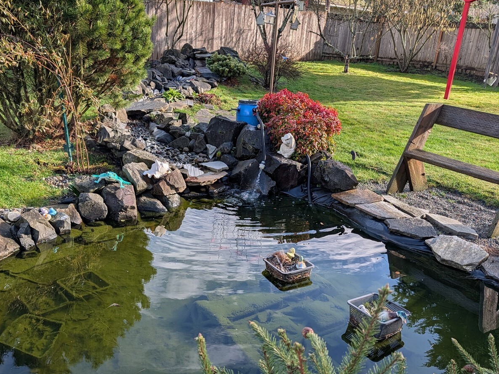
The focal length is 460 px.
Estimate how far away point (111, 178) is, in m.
4.096
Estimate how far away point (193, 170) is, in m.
4.475
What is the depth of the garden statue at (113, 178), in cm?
414.6
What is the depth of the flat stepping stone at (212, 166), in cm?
541.5
